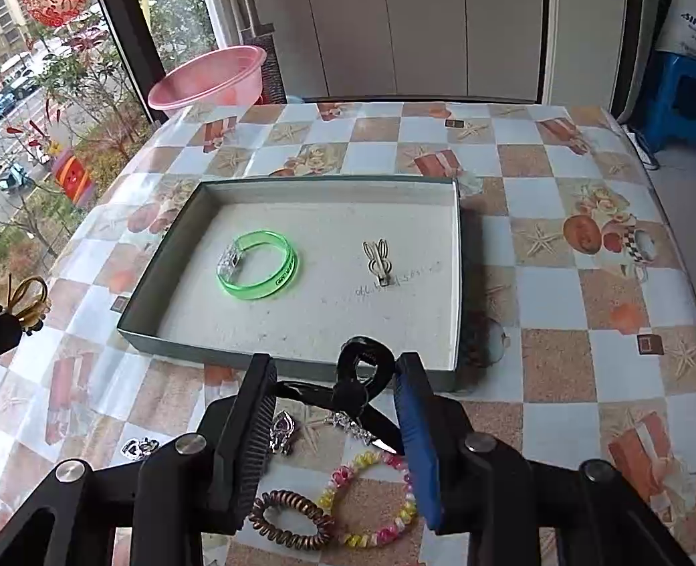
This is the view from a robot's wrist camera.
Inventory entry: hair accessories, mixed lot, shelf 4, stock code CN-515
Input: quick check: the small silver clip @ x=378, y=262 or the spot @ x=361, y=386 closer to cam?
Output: The spot @ x=361, y=386
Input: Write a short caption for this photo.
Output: Gripper sorting small accessories on a table
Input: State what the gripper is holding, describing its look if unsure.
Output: a black looped object
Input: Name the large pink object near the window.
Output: a plastic basin
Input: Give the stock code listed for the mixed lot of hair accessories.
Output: The stock code is CN-515.
